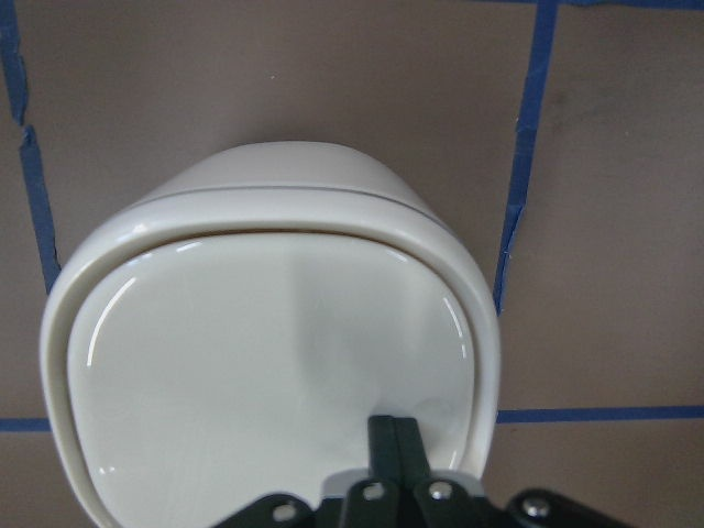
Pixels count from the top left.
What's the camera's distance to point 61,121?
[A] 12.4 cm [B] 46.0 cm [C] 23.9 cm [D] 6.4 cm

[C]

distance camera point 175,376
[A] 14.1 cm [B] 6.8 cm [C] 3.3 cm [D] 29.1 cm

[A]

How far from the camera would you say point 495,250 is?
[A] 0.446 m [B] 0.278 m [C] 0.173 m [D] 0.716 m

[B]

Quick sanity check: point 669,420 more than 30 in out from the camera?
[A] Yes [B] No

[B]

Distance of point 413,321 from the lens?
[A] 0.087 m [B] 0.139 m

[B]

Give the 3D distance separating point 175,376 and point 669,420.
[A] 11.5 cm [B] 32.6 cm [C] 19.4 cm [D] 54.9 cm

[B]

